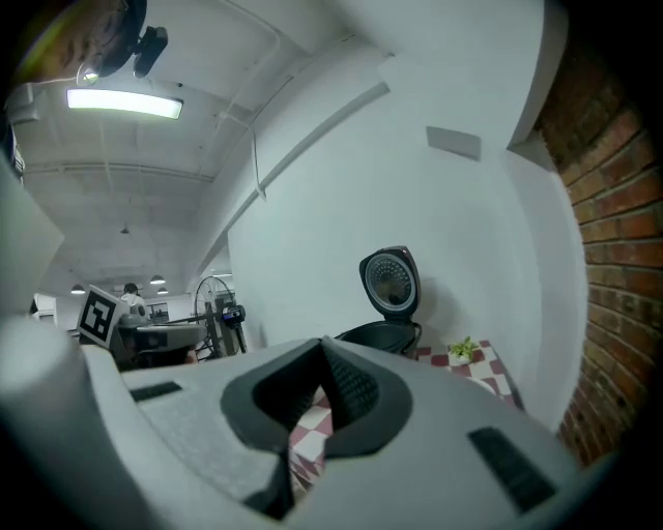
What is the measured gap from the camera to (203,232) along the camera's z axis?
2.67m

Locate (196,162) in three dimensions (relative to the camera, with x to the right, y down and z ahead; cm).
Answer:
(-208.9, -167.2, 181.7)

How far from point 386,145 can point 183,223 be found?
15.387 feet

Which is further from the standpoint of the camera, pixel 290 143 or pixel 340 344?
pixel 290 143

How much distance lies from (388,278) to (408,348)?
10.70 inches

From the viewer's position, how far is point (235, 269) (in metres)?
1.77

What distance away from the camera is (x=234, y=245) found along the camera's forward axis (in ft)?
5.77

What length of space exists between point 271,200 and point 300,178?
1.184ft

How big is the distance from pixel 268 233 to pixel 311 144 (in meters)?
0.78

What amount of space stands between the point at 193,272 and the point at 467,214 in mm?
5450

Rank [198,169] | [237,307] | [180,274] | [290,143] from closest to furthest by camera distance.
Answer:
[290,143] < [237,307] < [198,169] < [180,274]

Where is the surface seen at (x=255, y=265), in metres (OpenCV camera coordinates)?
(-0.681, 0.004, 1.445)

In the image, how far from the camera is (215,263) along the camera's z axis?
10.694ft

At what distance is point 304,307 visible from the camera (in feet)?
3.48

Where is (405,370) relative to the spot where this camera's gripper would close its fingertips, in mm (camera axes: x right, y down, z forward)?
(48, 1, -40)

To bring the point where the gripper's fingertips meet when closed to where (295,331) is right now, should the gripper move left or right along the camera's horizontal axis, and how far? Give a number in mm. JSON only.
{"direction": "left", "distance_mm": 220}

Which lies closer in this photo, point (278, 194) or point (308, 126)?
point (308, 126)

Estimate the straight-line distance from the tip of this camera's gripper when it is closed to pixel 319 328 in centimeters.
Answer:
94.8

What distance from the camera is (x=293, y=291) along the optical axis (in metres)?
1.11

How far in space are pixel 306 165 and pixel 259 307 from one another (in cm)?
132.1

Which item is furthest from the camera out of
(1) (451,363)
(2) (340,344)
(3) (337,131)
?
(3) (337,131)

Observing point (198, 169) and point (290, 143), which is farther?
point (198, 169)

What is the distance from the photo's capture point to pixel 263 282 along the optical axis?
1363 millimetres

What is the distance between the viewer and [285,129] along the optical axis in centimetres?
102.8

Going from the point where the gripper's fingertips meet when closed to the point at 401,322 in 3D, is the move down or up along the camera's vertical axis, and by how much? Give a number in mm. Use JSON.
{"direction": "down", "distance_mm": 166}

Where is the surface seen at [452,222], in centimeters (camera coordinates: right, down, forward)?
(51.6, -17.6, 52.4)

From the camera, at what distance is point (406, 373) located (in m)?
0.06
